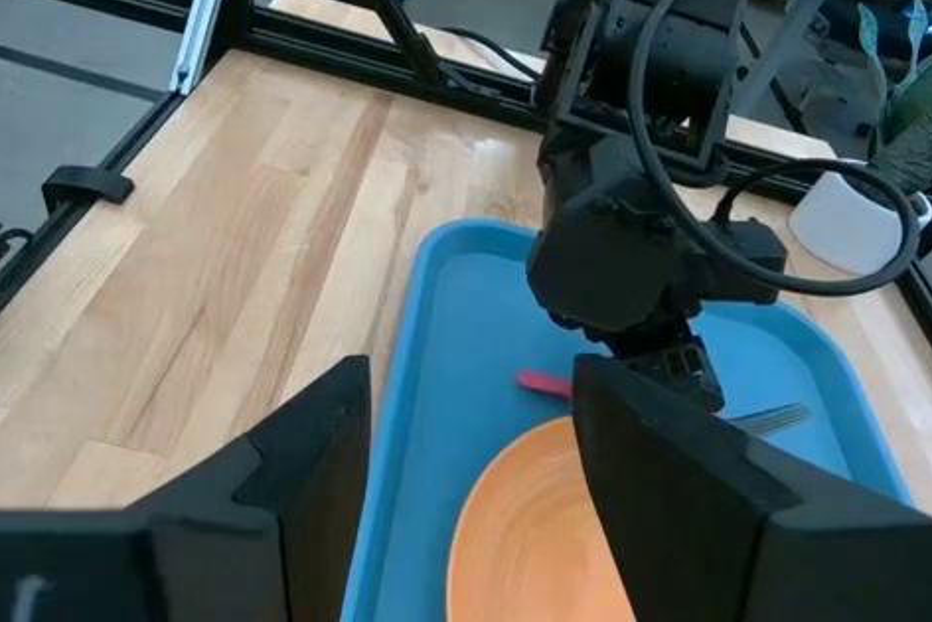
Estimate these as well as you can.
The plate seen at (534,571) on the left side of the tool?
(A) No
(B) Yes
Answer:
A
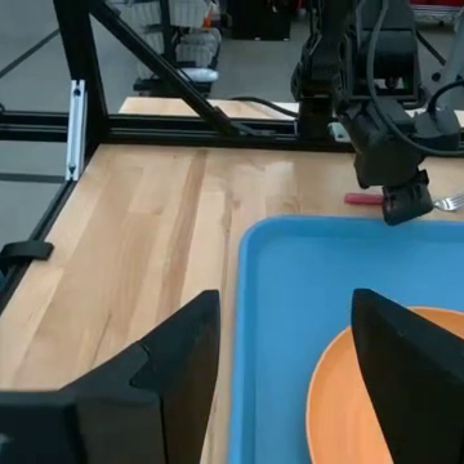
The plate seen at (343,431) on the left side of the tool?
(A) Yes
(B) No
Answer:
B
